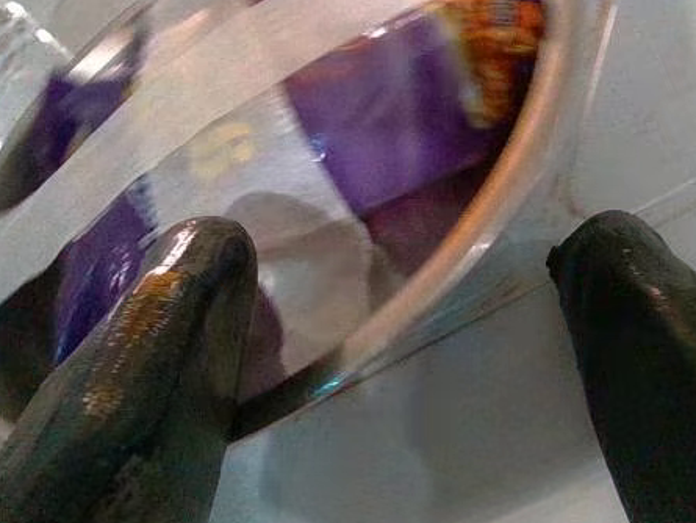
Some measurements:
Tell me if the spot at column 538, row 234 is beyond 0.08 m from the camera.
yes
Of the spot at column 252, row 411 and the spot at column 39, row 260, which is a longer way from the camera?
the spot at column 39, row 260
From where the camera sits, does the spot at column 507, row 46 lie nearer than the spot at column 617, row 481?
no
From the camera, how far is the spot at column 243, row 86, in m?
0.122 m
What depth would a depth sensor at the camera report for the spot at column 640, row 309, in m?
0.073 m
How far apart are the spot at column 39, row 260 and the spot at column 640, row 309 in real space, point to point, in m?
0.114 m
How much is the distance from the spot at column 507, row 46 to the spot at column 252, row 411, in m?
0.073 m
